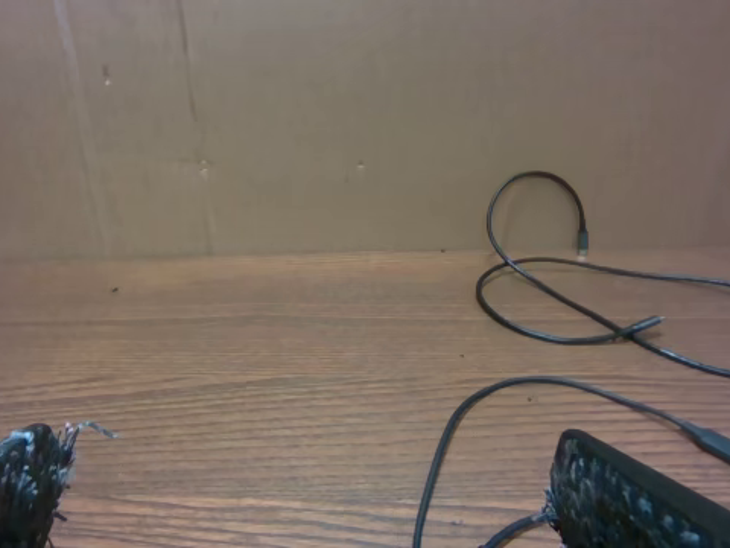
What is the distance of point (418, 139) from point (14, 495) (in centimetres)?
55.8

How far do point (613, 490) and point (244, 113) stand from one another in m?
0.559

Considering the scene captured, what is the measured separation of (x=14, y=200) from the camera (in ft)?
1.947

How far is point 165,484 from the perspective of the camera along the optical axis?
1.005 ft

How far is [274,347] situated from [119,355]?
0.143 m

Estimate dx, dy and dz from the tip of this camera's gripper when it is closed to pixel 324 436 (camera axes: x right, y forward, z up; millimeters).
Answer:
(-19, 254, -80)

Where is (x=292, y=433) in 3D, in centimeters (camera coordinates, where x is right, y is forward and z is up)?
(-5.3, 35.1, -11.4)

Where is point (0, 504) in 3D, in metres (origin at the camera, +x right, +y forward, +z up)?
(-0.055, 0.069, -0.035)

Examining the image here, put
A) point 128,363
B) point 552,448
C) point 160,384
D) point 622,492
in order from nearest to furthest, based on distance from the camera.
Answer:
1. point 622,492
2. point 552,448
3. point 160,384
4. point 128,363

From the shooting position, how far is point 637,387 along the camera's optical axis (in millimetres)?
401

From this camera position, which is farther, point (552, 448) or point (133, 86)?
point (133, 86)

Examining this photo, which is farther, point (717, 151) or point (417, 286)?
point (717, 151)

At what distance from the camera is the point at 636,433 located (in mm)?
357

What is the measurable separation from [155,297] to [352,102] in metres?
0.313

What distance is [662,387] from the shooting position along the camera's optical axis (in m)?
0.401

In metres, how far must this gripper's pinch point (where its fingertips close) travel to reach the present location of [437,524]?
0.229

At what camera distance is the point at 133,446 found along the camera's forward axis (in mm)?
335

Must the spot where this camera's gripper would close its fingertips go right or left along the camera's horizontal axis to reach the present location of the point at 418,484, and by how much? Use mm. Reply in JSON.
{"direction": "right", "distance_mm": 43}

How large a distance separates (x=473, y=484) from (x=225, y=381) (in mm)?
208

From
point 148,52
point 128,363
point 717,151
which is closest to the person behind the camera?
point 128,363

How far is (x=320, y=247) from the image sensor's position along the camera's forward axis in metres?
0.635

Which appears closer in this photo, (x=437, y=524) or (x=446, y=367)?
(x=437, y=524)

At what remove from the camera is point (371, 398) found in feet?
1.267

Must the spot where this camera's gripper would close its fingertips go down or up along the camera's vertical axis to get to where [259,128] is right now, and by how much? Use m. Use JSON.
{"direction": "up", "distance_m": 0.206}

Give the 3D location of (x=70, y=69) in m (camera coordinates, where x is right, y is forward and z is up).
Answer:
(-0.339, 0.532, 0.236)

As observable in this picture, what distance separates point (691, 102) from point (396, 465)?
52.5 cm

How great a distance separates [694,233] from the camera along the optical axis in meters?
0.643
